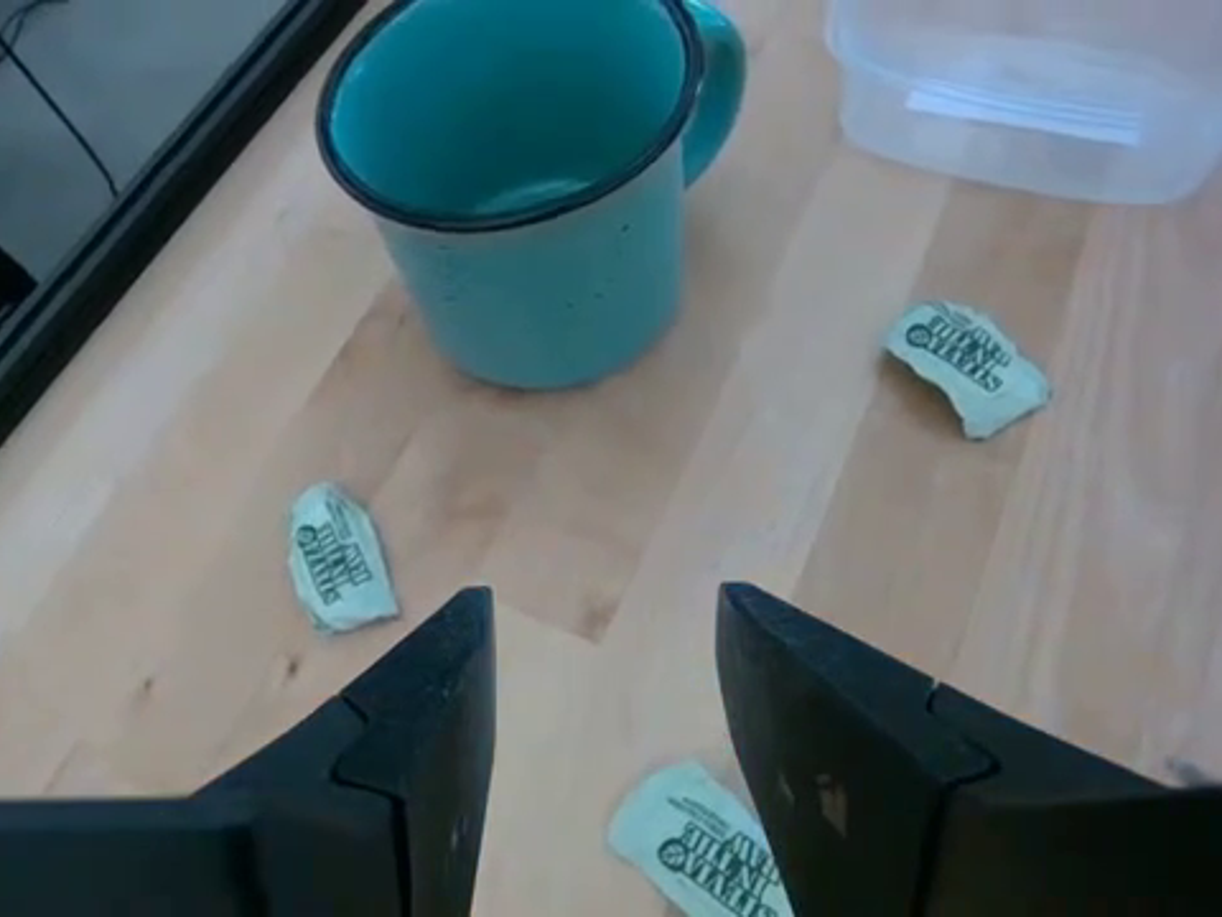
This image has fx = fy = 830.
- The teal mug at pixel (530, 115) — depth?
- ~29.8 centimeters
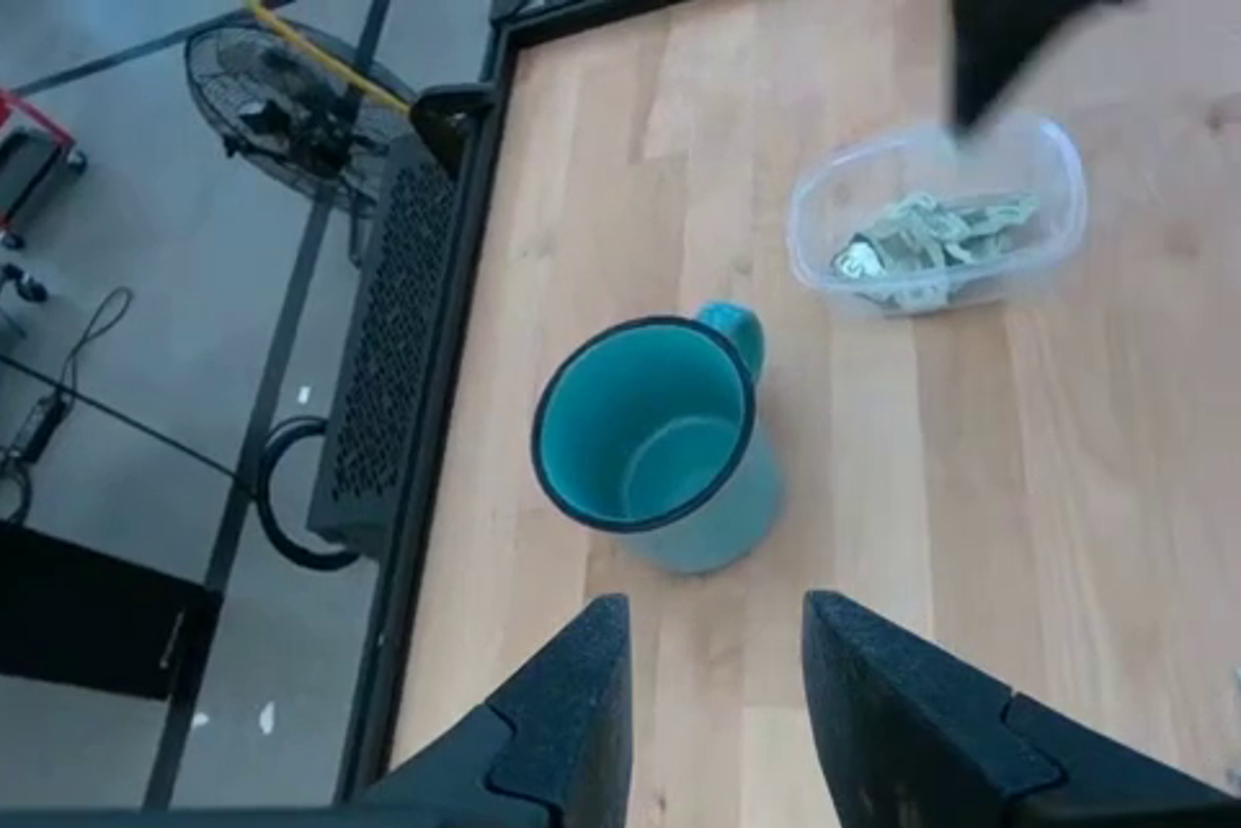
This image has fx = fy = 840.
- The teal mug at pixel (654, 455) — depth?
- ~48.1 centimeters
